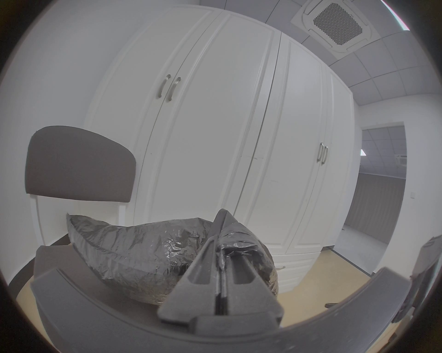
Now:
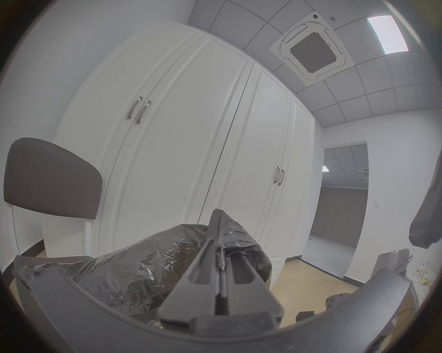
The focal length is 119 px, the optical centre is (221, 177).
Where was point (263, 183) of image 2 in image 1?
[306, 161]
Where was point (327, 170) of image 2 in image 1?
[364, 154]
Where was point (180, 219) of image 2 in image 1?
[219, 199]
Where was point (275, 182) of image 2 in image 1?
[318, 160]
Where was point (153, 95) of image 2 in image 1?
[182, 71]
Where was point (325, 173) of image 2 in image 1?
[362, 157]
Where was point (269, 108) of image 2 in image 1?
[306, 80]
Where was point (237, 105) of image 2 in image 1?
[272, 76]
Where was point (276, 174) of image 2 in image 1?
[319, 152]
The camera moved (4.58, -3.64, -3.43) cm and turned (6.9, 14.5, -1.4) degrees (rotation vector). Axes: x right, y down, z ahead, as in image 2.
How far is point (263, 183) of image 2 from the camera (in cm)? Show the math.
In image 1: (306, 161)
Lens distortion: too large to triangulate
Depth ≈ 63.6 cm
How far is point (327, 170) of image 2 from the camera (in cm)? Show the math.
In image 1: (364, 154)
Lens distortion: too large to triangulate
Depth ≈ 358.9 cm
